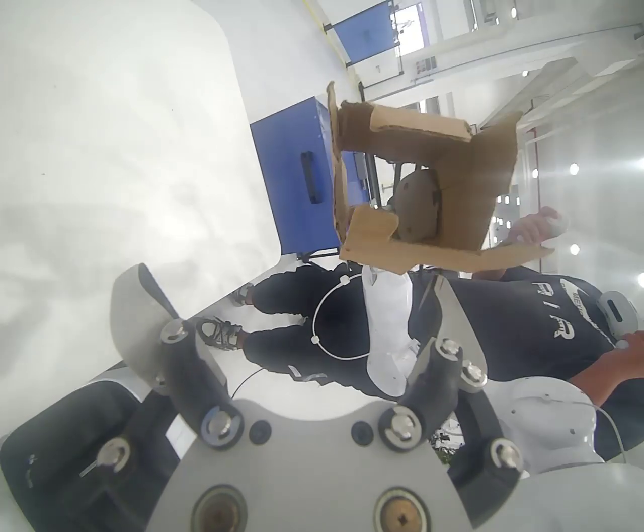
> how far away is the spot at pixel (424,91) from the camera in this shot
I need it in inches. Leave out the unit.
190.1
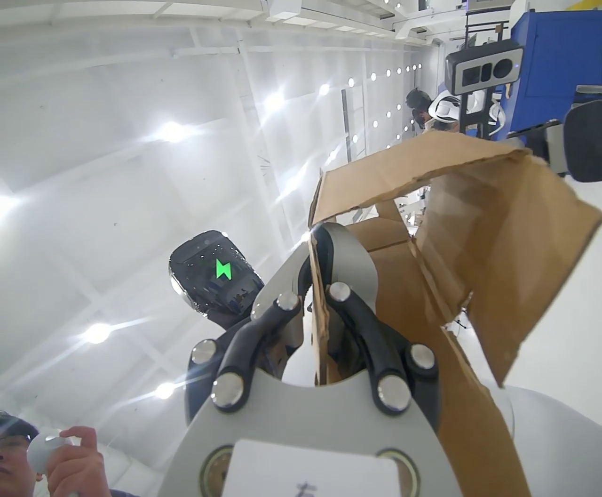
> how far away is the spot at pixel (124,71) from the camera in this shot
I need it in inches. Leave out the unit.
109.0
